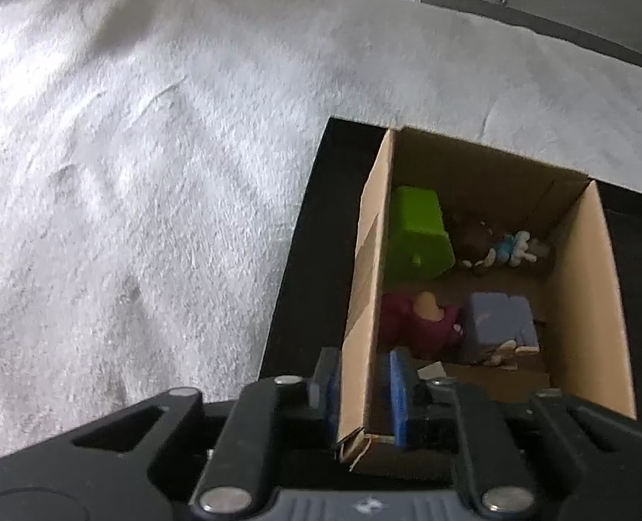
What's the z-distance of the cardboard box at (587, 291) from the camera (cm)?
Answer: 28.2
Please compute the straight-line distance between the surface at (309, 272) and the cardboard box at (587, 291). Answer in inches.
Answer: 7.6
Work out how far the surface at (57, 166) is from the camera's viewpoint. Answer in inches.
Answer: 15.5
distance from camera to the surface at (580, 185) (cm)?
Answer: 30.4
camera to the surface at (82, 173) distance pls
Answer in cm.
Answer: 39.3
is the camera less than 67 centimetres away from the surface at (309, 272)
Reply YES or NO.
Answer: YES.
